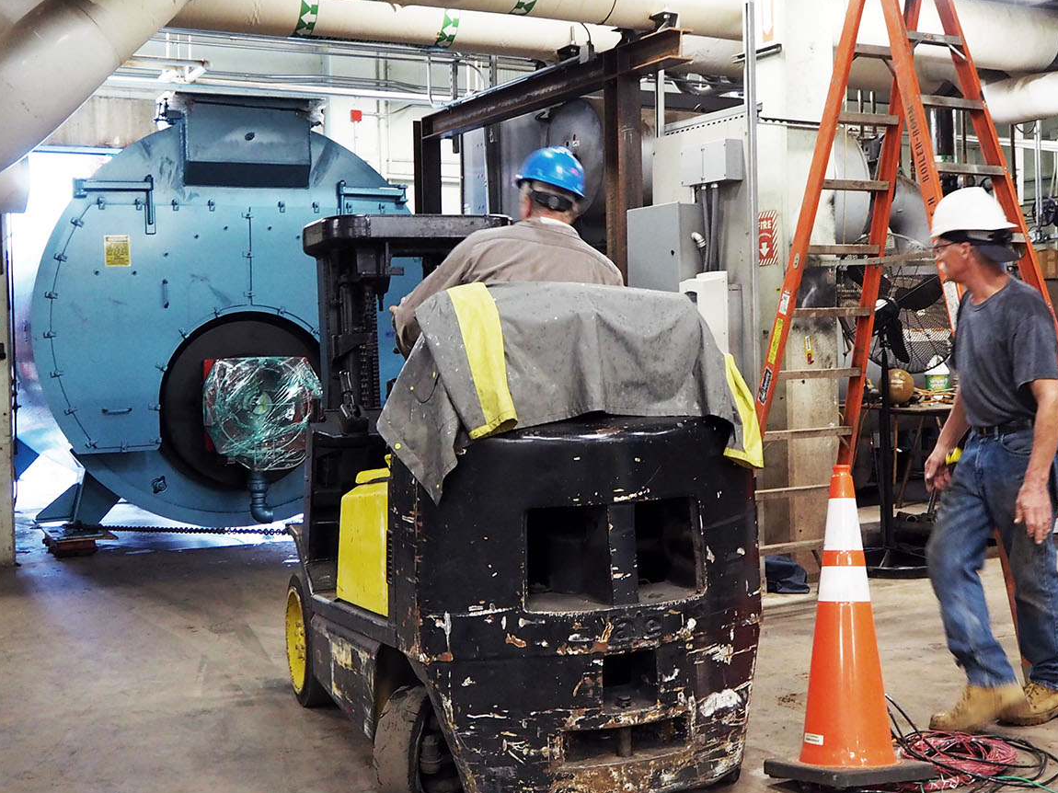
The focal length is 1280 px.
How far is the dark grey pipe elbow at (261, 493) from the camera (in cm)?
810.9
